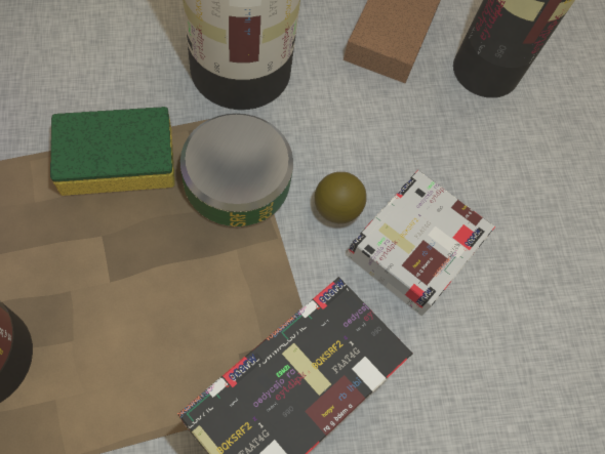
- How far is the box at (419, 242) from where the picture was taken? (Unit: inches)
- 17.7 in
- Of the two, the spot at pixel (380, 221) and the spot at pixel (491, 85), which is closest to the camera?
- the spot at pixel (380, 221)
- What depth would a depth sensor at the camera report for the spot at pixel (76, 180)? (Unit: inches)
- 17.5 in
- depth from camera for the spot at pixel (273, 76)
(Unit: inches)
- 19.3 in
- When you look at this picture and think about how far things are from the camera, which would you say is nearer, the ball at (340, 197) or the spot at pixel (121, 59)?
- the ball at (340, 197)
